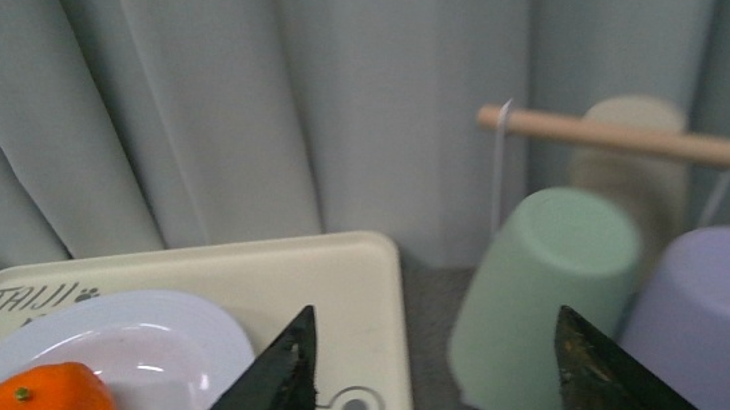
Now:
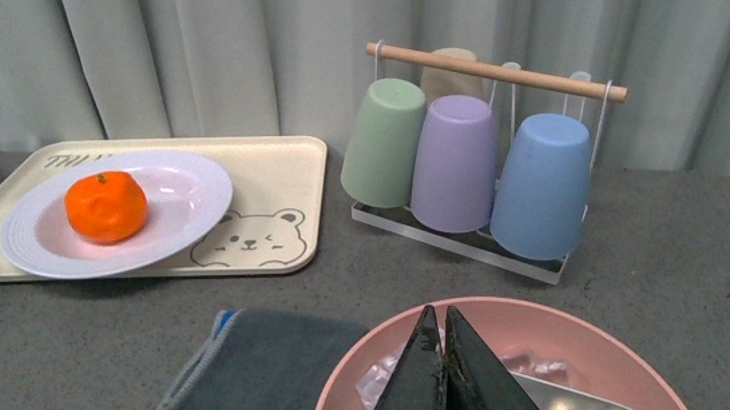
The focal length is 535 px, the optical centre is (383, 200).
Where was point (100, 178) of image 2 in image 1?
[22, 392]
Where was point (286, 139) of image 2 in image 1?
[333, 239]
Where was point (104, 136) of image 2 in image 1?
[67, 256]
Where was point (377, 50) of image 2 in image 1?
[503, 120]
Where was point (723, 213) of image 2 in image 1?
out of view
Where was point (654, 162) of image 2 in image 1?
out of view
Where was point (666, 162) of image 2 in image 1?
out of view
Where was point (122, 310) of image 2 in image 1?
out of view
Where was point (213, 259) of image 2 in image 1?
out of view
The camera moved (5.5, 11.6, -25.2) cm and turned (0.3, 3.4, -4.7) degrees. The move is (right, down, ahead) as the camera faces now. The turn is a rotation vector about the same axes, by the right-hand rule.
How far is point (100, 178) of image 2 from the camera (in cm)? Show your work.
Same point in image 1: (22, 392)
Lens distortion: small
Without the rotation = (22, 392) rotated by (-0.3, -3.4, 4.7) degrees = (-43, 371)
Disparity in y = 371 - 178 = 193 px
Pixels from centre = 371 - 200 = 171 px
Depth = (focal length * move down - pixels from centre * move ahead) / disparity = (535 * 11.6 - 171 * (-25.2)) / 193 = (6206 - (-4309.2)) / 193 = 10515.2 / 193 = 54.5 cm
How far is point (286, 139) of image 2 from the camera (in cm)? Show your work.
Same point in image 1: (333, 239)
Lens distortion: small
Without the rotation = (333, 239) rotated by (-0.3, -3.4, 4.7) degrees = (298, 237)
Disparity in y = 237 - 139 = 98 px
Pixels from centre = 237 - 200 = 37 px
Depth = (focal length * move down - pixels from centre * move ahead) / disparity = (535 * 11.6 - 37 * (-25.2)) / 98 = (6206 - (-932.4)) / 98 = 7138.4 / 98 = 72.8 cm
